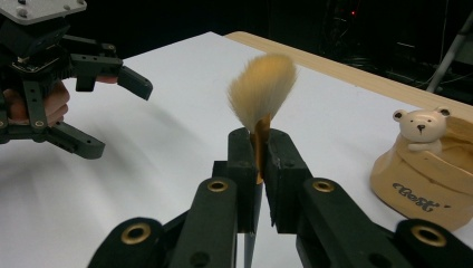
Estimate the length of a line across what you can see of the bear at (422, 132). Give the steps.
True size ≈ 3.0 cm
Opposite edges: (421, 110), (424, 150)
Size in the image = √((424 - 421)² + (150 - 110)²) = 40 px
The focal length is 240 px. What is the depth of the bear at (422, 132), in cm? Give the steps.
Distance = focal length · true size / size in the image = 240 · 3.0 / 40 = 18.0 cm
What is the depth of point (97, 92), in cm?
42.8
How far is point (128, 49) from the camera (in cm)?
109.3
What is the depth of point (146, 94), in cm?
27.4
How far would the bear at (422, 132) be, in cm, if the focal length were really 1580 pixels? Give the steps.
Distance = focal length · true size / size in the image = 1580 · 3.0 / 40 = 118.5 cm
